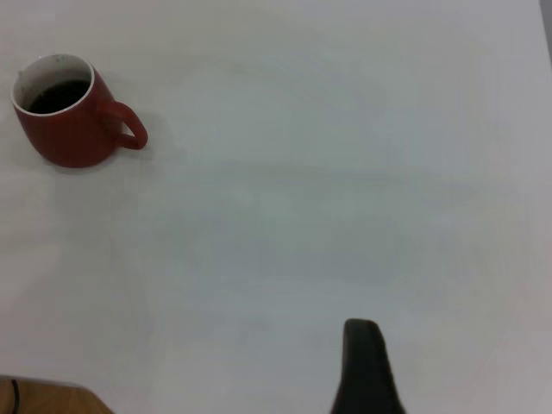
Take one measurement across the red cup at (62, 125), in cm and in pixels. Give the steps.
True size ≈ 10.2 cm
Edge pixels: (36, 150), (106, 86)
Apparent size = √((106 − 36)² + (150 − 86)²) = 95 px
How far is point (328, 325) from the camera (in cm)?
48.3
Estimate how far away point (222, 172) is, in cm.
56.7
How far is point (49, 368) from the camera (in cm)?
46.2
